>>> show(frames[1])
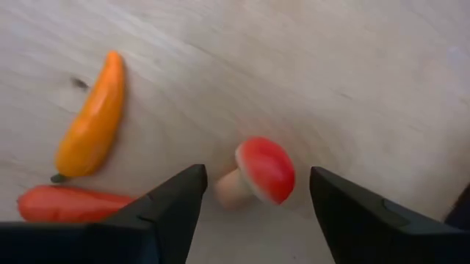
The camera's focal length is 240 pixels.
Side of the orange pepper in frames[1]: left.
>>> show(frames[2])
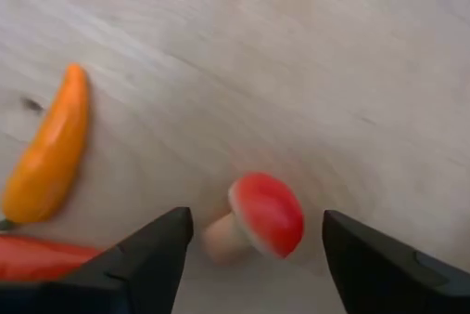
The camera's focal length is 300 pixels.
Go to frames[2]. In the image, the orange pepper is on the left.
